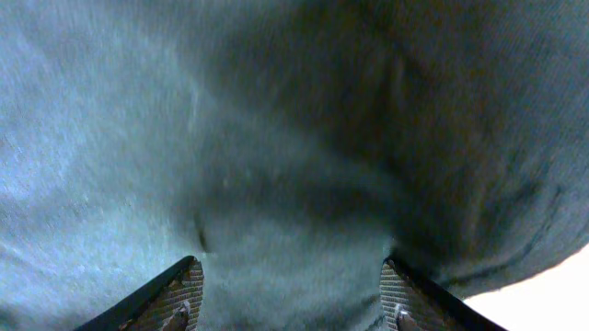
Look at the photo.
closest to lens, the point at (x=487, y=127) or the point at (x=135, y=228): The point at (x=487, y=127)
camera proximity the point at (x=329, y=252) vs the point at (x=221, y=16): The point at (x=221, y=16)
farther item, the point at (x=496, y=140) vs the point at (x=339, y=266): The point at (x=339, y=266)
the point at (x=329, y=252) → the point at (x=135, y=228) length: 2.9 inches
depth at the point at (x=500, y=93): 3.1 inches
